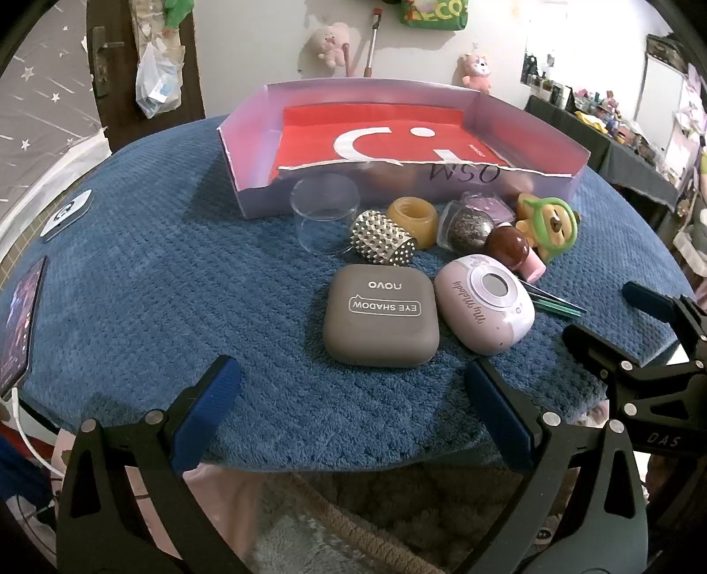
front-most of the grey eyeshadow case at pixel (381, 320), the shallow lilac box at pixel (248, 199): The grey eyeshadow case
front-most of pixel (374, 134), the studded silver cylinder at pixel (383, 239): The studded silver cylinder at pixel (383, 239)
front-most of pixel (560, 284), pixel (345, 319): Pixel (345, 319)
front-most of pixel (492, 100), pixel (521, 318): Pixel (521, 318)
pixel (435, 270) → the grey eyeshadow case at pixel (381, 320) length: 0.058 metres
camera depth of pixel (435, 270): 0.149 metres
